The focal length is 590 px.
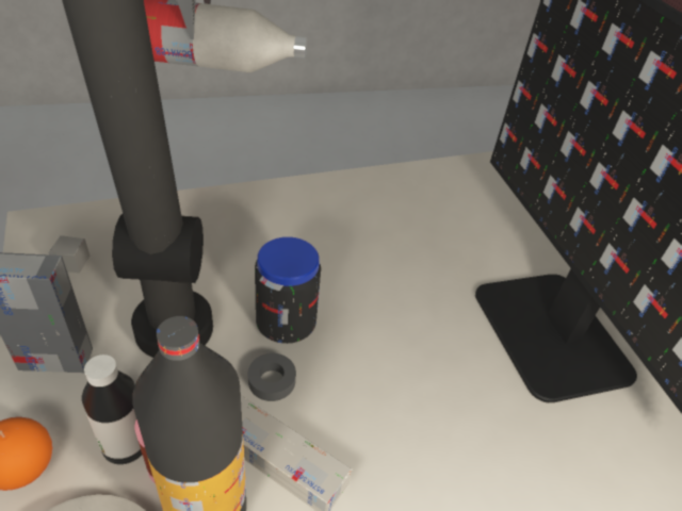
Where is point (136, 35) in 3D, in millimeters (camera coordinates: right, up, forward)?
(-169, 183, 486)

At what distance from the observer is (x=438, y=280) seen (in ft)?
3.10

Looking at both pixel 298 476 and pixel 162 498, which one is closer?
pixel 162 498

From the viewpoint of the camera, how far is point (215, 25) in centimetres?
82.0

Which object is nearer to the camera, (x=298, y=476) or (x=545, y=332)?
(x=298, y=476)

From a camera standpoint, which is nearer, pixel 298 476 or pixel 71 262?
pixel 298 476

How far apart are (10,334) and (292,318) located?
34.3cm

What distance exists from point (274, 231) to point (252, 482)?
17.32 inches

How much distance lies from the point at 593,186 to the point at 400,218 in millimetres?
373

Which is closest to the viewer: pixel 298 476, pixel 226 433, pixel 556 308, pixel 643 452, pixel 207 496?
pixel 226 433

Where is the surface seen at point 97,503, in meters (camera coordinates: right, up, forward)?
(-0.261, -0.265, 0.627)

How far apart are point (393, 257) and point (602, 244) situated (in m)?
0.34

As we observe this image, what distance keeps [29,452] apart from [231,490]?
23.2 centimetres

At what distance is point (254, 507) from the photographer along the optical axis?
2.156ft

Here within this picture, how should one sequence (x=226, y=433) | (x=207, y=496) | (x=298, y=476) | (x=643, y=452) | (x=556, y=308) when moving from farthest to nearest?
1. (x=556, y=308)
2. (x=643, y=452)
3. (x=298, y=476)
4. (x=207, y=496)
5. (x=226, y=433)

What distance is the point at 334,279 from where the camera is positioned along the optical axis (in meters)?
0.93

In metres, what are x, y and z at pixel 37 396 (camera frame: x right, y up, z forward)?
(-0.380, -0.177, 0.733)

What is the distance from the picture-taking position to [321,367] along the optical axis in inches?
31.55

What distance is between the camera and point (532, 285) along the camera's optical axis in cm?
93.9

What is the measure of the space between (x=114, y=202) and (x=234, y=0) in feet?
6.61

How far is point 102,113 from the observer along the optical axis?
530 mm

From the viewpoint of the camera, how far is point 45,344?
72.0cm

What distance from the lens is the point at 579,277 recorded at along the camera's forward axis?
0.79 m
